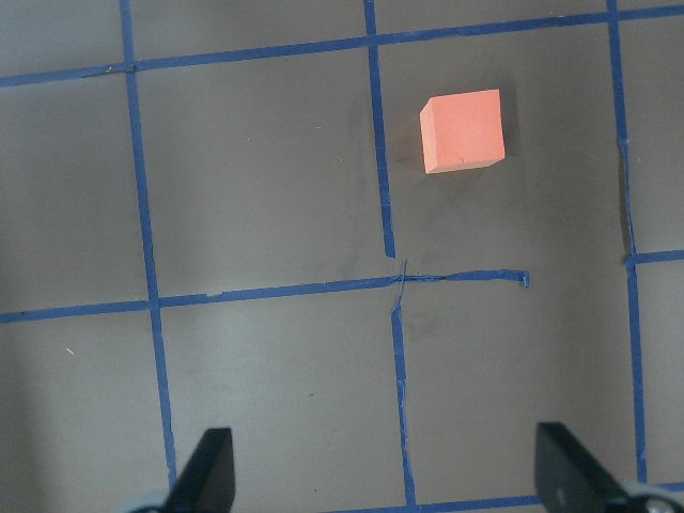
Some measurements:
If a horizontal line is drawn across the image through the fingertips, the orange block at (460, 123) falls above it.
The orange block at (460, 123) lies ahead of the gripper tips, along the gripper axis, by 29 centimeters.
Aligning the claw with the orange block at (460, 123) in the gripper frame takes 9 centimeters to the right and 15 centimeters up.
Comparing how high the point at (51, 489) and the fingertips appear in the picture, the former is lower.
